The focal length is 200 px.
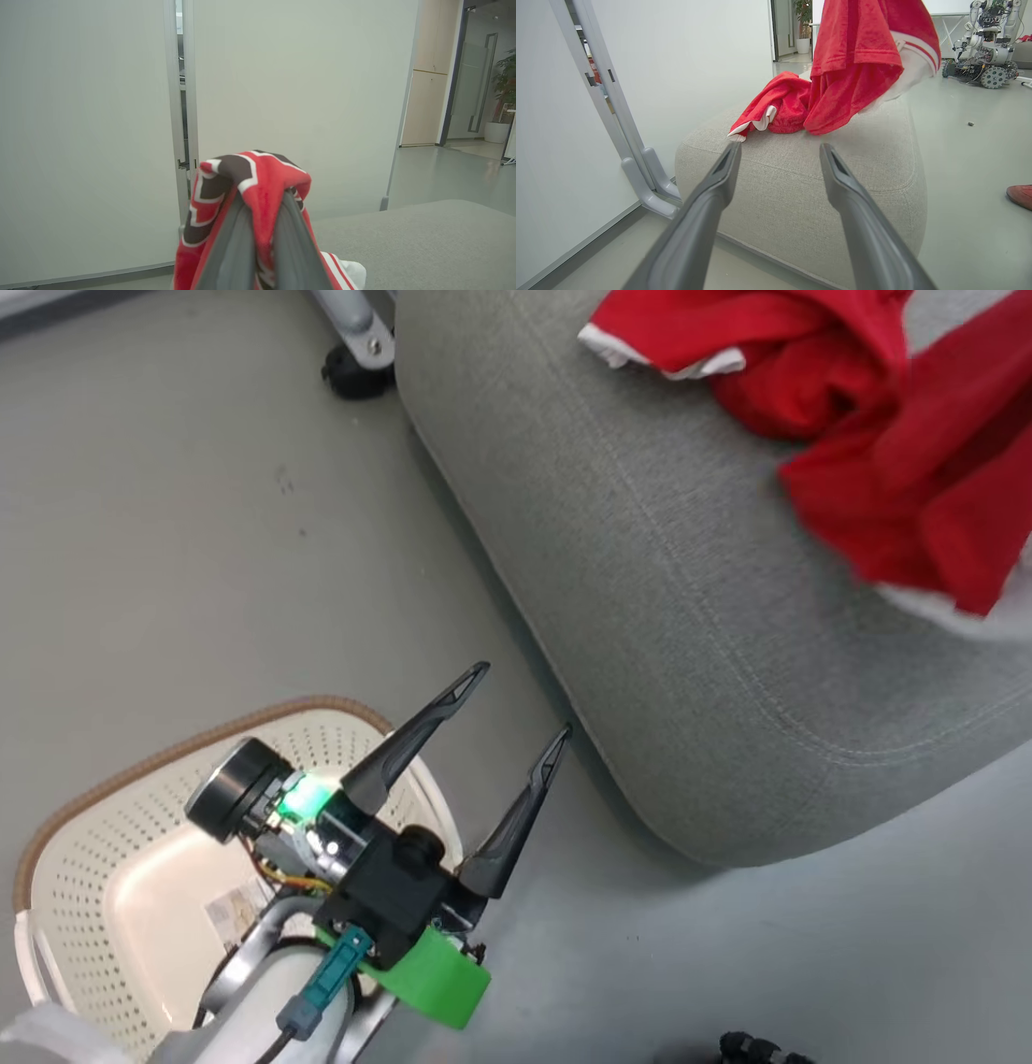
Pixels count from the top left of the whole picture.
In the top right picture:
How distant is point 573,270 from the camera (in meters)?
0.516

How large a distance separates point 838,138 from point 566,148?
2.153 ft

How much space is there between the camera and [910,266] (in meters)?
0.050

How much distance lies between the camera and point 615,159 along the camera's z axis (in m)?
0.583

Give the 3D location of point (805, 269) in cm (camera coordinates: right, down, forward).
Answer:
(6.0, 26.0, 38.5)

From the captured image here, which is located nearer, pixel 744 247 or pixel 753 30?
pixel 744 247

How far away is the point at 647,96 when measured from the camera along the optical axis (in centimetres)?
63.8

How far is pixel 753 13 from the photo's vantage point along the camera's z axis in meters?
1.083

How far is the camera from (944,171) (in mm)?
789

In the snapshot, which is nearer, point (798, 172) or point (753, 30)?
point (798, 172)

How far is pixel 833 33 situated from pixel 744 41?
3.011 feet

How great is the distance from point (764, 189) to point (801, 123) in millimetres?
149

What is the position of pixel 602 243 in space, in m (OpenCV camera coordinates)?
(-0.546, 0.331, 0.593)

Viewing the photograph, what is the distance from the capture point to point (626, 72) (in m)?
0.573

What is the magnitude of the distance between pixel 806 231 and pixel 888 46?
297 mm

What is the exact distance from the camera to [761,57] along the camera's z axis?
1.232 metres
